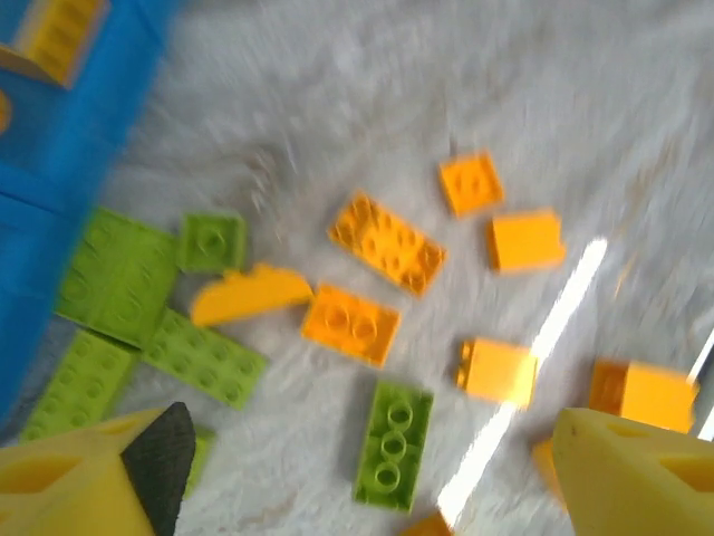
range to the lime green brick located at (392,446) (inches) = 9.2
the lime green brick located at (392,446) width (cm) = 3.2
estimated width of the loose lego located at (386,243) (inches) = 1.2
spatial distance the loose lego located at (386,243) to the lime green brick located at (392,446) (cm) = 10.9
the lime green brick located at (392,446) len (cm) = 6.5
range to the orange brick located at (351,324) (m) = 0.239
